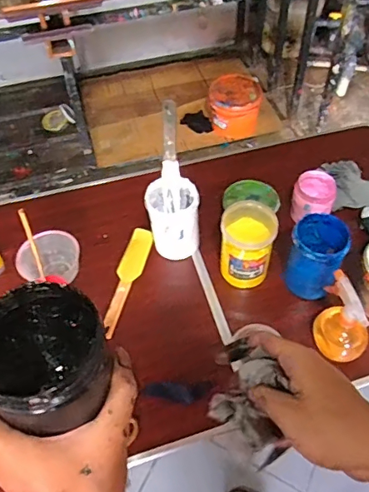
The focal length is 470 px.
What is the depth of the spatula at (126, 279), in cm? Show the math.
Endpoints: (151, 232), (106, 334)
Physical span ≈ 22.1 cm
Apparent span = √((151 - 106)² + (334 - 232)²) = 111 px
Depth = focal length × physical span / apparent span = 470 × 22.1 / 111 = 93.6 cm
